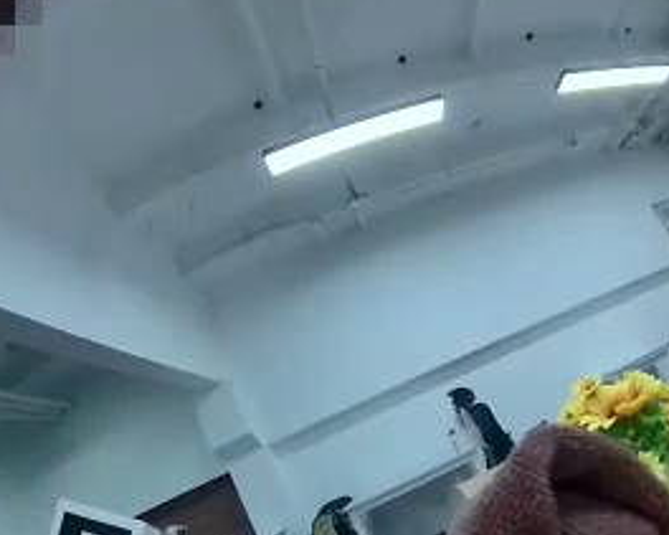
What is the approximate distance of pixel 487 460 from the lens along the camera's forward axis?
2538mm

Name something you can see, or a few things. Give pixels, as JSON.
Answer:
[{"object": "potted plant", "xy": [647, 417]}]

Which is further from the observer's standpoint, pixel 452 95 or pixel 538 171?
pixel 538 171

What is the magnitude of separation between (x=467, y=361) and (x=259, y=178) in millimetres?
2406

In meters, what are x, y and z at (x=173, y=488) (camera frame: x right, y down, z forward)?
(-1.607, 1.878, 3.268)

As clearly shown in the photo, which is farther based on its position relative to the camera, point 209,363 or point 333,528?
point 209,363

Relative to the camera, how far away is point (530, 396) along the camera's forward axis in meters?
3.045

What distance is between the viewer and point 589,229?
137.74 inches

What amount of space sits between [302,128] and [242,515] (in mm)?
3195

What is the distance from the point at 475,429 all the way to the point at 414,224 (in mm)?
2113

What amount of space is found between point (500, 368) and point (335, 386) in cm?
154.2

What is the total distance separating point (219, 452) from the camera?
3.269 meters

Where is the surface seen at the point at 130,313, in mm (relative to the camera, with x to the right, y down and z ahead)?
(-1399, 250, 2699)

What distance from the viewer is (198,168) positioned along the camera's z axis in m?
2.997

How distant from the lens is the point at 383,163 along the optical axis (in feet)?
12.107

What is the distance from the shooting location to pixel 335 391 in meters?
3.409

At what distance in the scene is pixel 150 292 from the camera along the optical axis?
3.084 metres
